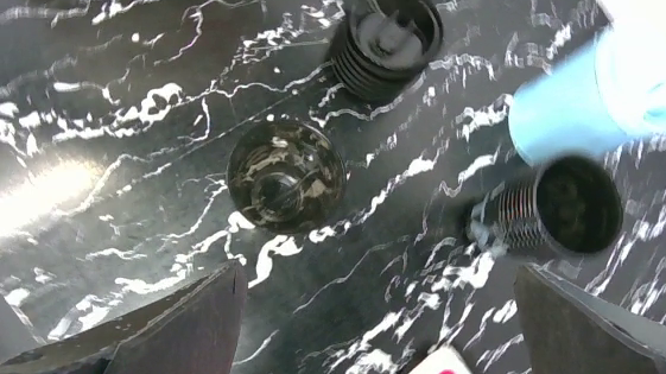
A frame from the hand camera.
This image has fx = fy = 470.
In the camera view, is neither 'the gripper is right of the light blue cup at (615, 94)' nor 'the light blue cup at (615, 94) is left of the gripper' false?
no
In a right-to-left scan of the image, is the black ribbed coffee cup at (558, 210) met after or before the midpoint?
before
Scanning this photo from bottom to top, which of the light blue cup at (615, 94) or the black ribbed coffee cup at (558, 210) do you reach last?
the light blue cup
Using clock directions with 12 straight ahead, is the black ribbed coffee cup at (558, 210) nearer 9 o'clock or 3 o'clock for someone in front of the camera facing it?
9 o'clock
